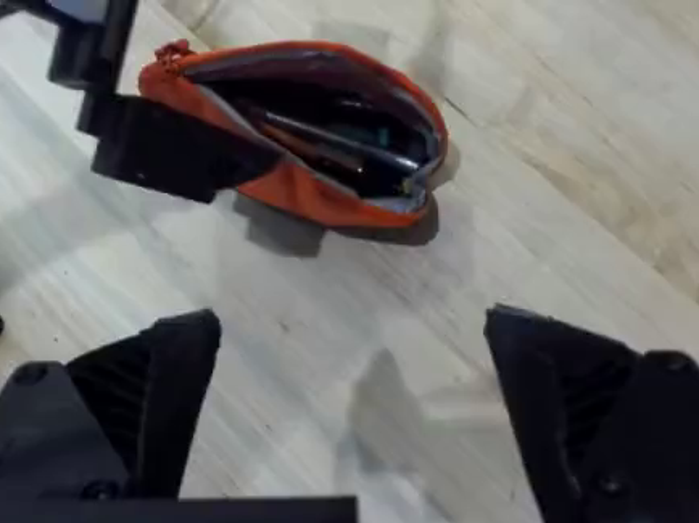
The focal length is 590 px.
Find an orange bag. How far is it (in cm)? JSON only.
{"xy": [297, 70], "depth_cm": 38.2}
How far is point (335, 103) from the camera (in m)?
0.428
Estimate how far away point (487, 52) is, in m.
0.441
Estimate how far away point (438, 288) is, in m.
0.431
